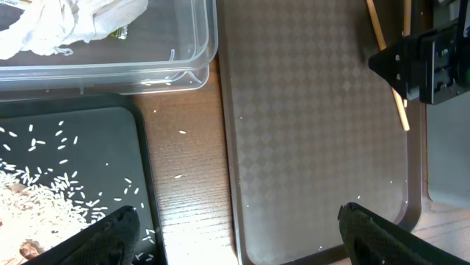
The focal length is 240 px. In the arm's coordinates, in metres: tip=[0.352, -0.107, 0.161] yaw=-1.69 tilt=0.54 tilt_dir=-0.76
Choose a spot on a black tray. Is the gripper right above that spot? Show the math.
Black tray: pixel (108, 157)
Where the gripper would land: (182, 159)
Error right in the image ≈ -0.070 m
Error up in the image ≈ 0.005 m
Image right, in the arm's axes = (cos(yaw), sin(yaw)) = (cos(-1.69), sin(-1.69)) = (-0.119, -0.993)
Image up, in the arm's axes = (-sin(yaw), cos(yaw)) = (0.993, -0.119)
Move = error right · image right + error up · image up = -0.070 · (-0.119, -0.993) + 0.005 · (0.993, -0.119) = (0.013, 0.069) m
New position = tip + move = (0.352, -0.107) + (0.013, 0.069) = (0.365, -0.038) m
Length of the move = √(0.013² + 0.069²) = 0.070 m
Lined up (within 0.02 m)? 0.070 ≥ 0.02, so no
